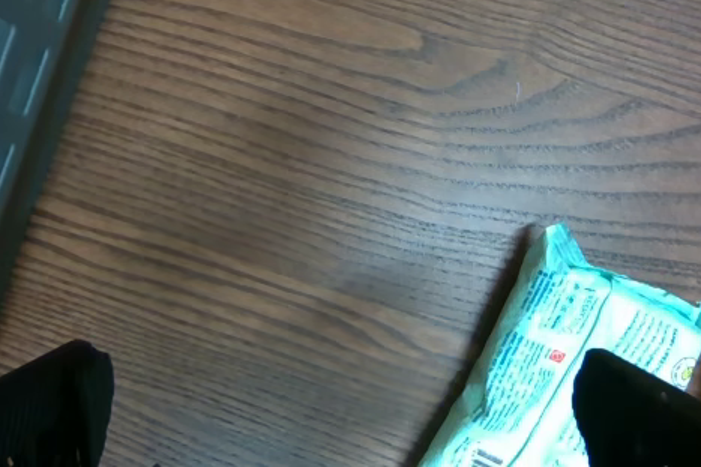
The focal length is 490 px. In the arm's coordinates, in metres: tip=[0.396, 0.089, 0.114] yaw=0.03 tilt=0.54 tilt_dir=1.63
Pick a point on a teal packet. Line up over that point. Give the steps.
Teal packet: at (578, 308)
Spot straight below the gripper: (339, 298)
Error right in the picture ≈ 0.091 m
Error up in the picture ≈ 0.001 m
Picture right, in the arm's axes = (cos(yaw), sin(yaw)) = (cos(0.03), sin(0.03)) = (1.000, 0.030)
Picture up, in the arm's axes = (-sin(yaw), cos(yaw)) = (-0.030, 1.000)
Move = error right × picture right + error up × picture up = 0.091 × (1.000, 0.030) + 0.001 × (-0.030, 1.000) = (0.091, 0.004) m
New position = tip + move = (0.396, 0.089) + (0.091, 0.004) = (0.487, 0.093) m
Length of the move = √(0.091² + 0.004²) = 0.091 m
Lined up already (within 0.02 m)? 0.091 ≥ 0.02, so no
